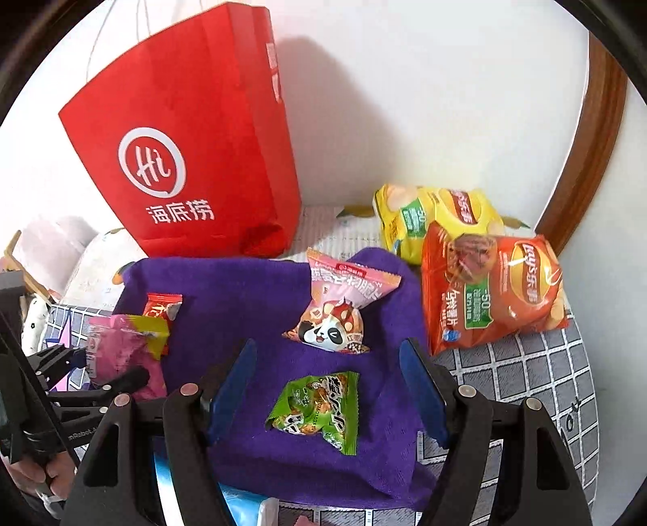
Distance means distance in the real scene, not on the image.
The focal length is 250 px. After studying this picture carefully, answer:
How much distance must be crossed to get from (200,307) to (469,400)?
10.41 inches

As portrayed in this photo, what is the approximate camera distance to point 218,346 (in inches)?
8.80

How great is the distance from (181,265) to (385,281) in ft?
0.74

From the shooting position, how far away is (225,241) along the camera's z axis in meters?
0.26

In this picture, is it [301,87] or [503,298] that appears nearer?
[503,298]

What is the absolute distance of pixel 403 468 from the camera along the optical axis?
4.77 inches

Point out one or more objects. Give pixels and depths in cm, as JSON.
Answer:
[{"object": "purple cloth", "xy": [226, 292], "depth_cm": 25.4}, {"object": "pink panda packet", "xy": [335, 307], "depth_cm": 19.2}, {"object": "red paper bag", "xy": [189, 137], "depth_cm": 16.3}, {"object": "orange chip bag", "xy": [493, 283], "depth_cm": 18.8}, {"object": "yellow chip bag", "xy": [437, 211], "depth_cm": 25.0}, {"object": "green snack packet", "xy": [319, 405], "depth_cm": 15.0}]

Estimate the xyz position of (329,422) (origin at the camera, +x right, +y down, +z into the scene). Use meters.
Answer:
(0.003, 0.109, 0.145)

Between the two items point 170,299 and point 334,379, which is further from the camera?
point 170,299

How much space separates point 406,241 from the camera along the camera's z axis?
0.800ft

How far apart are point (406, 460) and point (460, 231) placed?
0.752 ft

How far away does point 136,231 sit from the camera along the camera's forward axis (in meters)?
0.26

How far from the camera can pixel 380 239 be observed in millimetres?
309

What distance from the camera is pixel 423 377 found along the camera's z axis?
79mm

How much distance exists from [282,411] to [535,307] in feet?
0.82

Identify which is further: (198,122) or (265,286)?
(265,286)

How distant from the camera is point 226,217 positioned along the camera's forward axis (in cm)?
23.6

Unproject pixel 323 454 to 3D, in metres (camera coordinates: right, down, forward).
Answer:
(-0.001, 0.154, 0.157)
